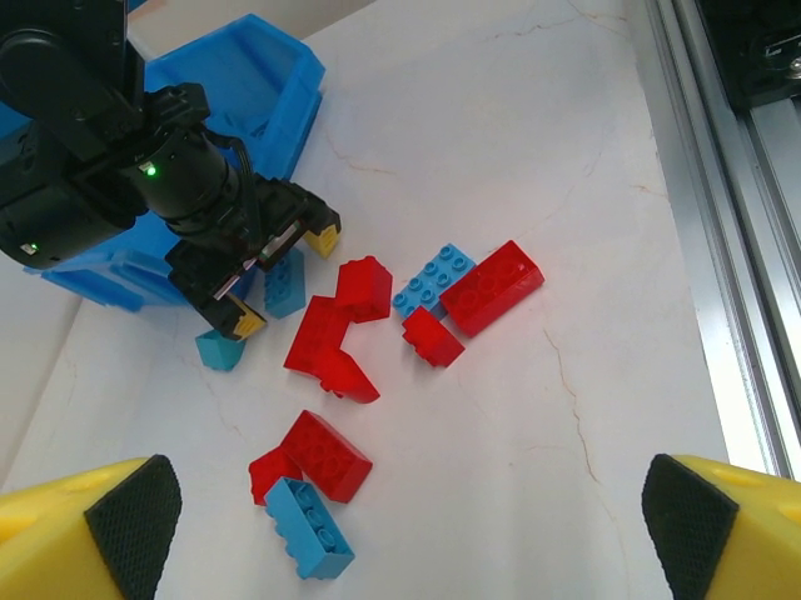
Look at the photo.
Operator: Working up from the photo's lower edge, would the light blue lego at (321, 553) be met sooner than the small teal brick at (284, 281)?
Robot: yes
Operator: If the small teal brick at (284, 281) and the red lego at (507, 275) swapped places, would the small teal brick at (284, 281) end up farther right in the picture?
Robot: yes
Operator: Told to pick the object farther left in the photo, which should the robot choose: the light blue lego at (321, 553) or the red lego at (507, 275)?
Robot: the light blue lego
